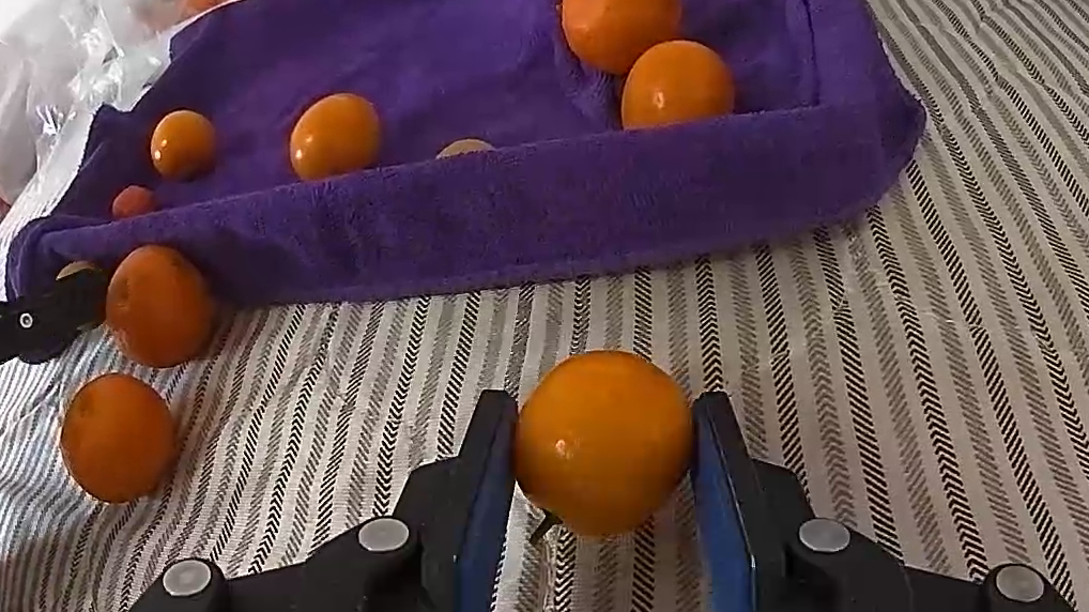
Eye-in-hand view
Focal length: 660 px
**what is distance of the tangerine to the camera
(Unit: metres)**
0.104 m.

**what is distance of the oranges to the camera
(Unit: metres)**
0.199 m.

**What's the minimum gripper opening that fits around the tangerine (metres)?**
0.030 m.

